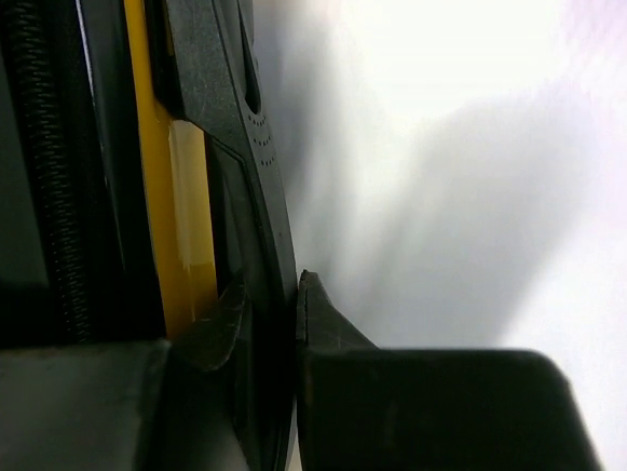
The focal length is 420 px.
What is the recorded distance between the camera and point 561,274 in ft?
0.551

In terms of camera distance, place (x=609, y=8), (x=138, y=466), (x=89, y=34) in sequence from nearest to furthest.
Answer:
1. (x=138, y=466)
2. (x=89, y=34)
3. (x=609, y=8)

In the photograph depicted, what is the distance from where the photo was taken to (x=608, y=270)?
16.2cm

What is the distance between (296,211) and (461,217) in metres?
0.073

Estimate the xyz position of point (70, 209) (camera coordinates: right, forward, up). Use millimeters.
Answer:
(-55, 94, 6)

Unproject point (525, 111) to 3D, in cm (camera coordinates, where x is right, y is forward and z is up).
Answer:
(7.9, 15.6, 4.6)

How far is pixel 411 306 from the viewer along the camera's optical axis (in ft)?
0.630

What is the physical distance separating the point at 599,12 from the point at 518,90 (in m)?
0.033

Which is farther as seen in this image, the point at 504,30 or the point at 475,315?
the point at 475,315

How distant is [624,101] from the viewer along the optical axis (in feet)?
0.478

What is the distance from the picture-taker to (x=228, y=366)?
0.219 feet

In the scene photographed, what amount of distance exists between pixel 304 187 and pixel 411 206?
0.159 feet

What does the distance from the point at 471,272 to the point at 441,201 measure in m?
0.033

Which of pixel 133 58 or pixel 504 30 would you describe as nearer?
pixel 133 58

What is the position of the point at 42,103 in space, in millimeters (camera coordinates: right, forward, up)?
(-57, 87, 28)

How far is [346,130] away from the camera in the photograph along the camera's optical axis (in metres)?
0.179

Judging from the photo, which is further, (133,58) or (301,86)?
(301,86)

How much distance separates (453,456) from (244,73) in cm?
9.2

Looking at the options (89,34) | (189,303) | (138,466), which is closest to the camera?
(138,466)

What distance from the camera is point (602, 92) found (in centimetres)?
14.7

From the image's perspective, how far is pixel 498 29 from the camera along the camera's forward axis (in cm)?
15.2

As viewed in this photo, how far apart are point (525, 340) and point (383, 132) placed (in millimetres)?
106

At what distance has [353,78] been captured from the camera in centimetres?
17.3
